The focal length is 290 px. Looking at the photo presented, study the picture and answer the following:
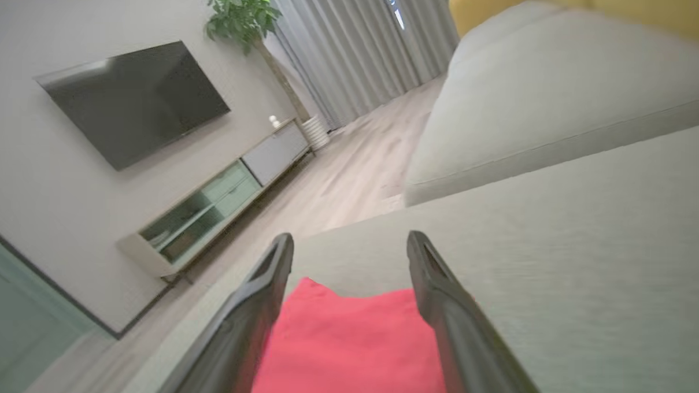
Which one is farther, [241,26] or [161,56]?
[241,26]

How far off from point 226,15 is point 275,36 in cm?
94.4

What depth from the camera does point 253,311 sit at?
74 mm

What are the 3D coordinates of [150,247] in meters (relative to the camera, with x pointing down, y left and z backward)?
(0.322, 1.257, -1.749)

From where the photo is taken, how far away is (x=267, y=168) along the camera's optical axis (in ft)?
8.570

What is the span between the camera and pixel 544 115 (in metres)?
0.497

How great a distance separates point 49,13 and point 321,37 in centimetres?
249.1

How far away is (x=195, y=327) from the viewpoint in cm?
47.1

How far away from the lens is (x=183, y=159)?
2.312m

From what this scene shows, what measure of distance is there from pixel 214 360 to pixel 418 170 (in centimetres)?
59.7

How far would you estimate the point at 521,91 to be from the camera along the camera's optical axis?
0.618m

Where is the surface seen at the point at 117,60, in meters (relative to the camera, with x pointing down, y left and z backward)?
(-0.992, 1.692, -2.076)

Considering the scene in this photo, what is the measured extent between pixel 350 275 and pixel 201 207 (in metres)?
2.037

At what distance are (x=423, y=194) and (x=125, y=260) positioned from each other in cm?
204.4

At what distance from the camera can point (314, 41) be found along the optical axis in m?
3.618

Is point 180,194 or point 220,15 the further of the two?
point 220,15

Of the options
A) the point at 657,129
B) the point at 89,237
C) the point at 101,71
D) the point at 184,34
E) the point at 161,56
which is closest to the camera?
the point at 657,129

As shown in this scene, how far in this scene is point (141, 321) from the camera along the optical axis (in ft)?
5.881

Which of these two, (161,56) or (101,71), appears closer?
(101,71)

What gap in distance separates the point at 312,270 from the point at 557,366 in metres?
0.311

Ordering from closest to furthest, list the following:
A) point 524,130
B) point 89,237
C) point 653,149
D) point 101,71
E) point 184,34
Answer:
point 653,149 < point 524,130 < point 89,237 < point 101,71 < point 184,34

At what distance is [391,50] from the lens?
3360 mm

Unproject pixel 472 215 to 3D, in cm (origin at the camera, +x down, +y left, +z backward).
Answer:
(2.3, -14.2, -33.0)
